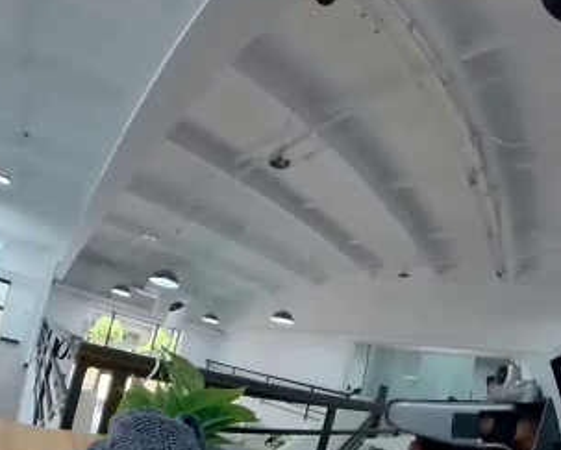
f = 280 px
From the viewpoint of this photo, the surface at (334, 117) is 2.9 metres away.
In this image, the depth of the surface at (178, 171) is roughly 4.1 metres.
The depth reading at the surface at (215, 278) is 6.8 metres.
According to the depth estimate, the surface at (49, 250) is 4.2 metres from the camera.
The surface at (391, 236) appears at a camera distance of 5.1 metres.
